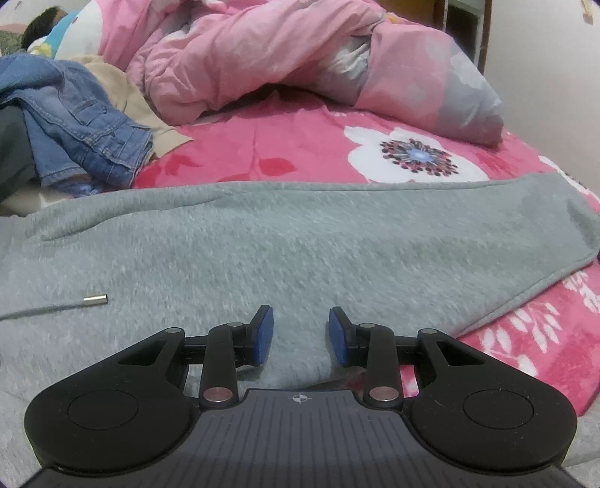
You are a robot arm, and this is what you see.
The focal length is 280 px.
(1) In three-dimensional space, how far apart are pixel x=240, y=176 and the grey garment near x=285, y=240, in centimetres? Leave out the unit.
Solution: 14.6
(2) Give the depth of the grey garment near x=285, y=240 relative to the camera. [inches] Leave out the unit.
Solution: 8.5
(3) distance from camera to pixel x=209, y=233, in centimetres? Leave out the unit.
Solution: 21.9
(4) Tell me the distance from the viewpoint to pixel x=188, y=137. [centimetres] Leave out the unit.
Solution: 41.8
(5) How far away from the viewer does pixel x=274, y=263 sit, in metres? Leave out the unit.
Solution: 0.200
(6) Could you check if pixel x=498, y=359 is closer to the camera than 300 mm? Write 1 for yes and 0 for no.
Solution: 1
